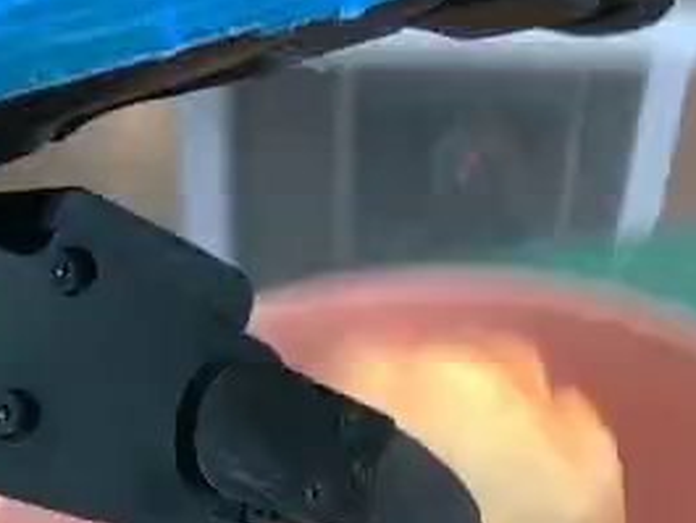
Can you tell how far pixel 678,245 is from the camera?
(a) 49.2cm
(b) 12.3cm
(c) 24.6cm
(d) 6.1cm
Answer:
(a) 49.2cm
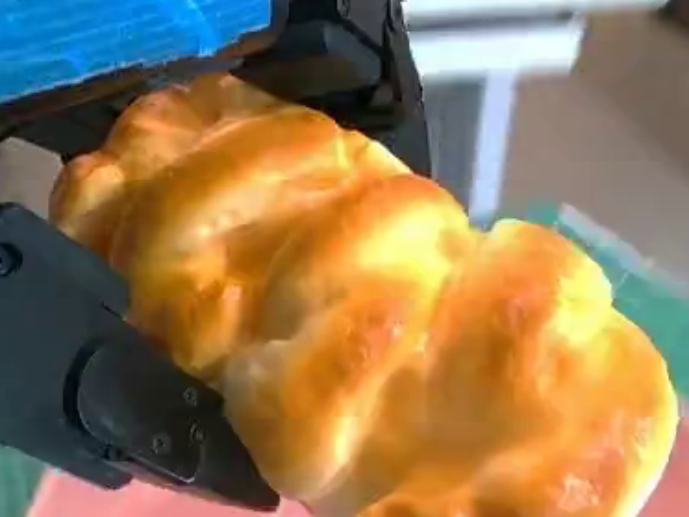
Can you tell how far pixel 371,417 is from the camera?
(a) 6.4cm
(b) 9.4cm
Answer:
(b) 9.4cm
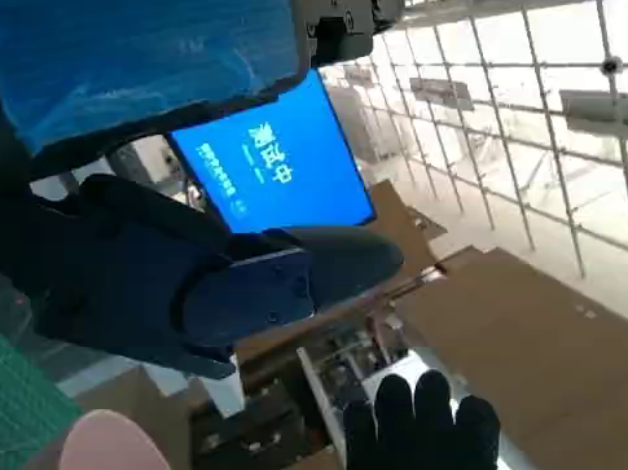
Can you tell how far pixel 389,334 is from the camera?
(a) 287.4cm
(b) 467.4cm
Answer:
(a) 287.4cm
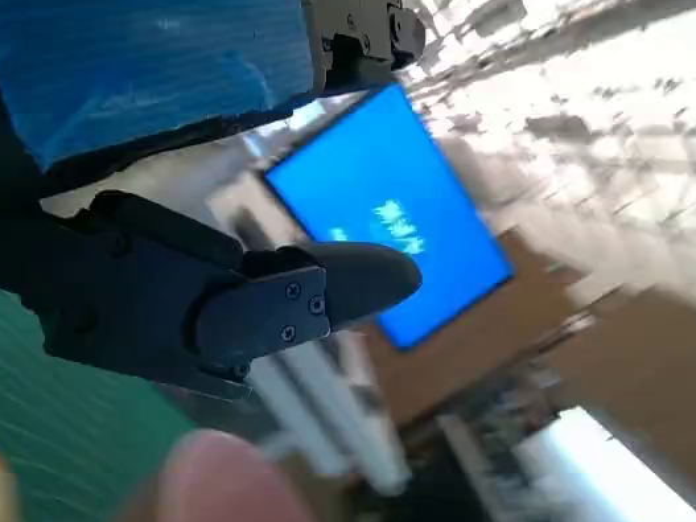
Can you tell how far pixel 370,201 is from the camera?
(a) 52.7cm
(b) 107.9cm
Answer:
(b) 107.9cm
